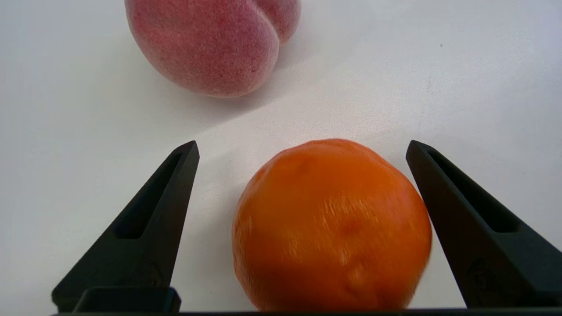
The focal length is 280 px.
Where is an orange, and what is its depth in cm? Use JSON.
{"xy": [332, 227], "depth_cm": 7.2}
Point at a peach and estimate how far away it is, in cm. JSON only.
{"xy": [209, 41], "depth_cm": 10.0}
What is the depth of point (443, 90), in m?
0.16
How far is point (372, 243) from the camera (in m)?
0.07
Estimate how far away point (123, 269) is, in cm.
6.5
